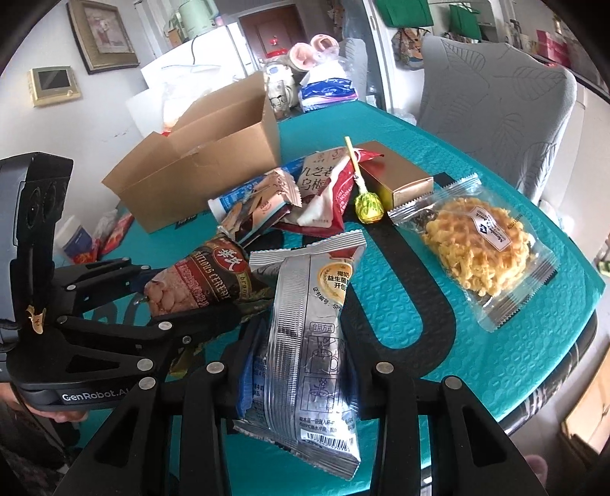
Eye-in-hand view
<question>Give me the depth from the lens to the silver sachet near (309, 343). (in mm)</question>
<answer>92 mm</answer>
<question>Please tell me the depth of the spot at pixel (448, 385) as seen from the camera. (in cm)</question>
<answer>6.1 cm</answer>
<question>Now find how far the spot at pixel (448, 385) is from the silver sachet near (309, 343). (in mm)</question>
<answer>57 mm</answer>
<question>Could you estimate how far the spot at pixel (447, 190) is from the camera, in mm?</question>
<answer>171 mm</answer>
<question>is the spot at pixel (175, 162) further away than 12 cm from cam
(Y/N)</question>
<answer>Y</answer>
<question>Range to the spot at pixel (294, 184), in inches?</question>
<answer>8.0 in</answer>
